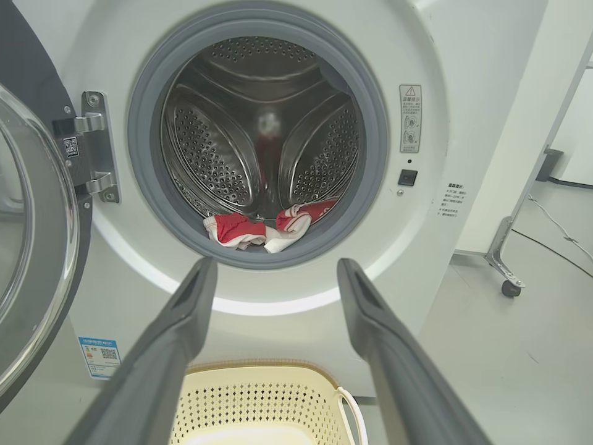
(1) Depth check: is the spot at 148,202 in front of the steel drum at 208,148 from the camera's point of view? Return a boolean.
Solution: True
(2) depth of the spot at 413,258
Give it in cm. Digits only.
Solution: 44.5
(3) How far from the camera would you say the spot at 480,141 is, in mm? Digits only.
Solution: 379
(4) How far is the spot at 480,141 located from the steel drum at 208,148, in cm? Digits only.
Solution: 54.6
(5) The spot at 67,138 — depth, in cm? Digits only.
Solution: 31.0
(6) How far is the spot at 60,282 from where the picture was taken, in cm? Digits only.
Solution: 24.1
